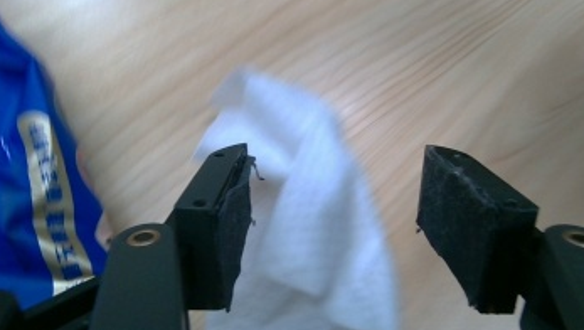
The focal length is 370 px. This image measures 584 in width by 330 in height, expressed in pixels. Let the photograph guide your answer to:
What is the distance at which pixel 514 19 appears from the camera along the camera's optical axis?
0.683 feet

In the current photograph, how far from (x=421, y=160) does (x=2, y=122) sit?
0.154 meters

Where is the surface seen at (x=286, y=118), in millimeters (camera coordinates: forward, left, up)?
(162, 2, 20)

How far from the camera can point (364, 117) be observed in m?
0.167

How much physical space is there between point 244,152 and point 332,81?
3.47 inches

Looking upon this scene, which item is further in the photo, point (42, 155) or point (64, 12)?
point (64, 12)

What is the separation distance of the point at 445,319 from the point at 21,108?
160mm

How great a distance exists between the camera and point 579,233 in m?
0.065

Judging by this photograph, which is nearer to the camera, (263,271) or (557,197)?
(263,271)

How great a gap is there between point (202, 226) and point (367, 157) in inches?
4.03

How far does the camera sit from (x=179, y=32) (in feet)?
0.577

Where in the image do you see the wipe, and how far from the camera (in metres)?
[313, 243], 0.140 metres

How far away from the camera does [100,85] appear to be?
0.159 metres

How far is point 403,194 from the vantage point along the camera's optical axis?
0.153 m

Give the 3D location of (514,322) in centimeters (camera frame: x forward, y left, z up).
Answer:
(13.5, -8.4, -6.0)

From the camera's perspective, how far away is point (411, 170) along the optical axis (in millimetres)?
158

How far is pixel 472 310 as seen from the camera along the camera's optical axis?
0.136 meters

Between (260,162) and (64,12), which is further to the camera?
(64,12)
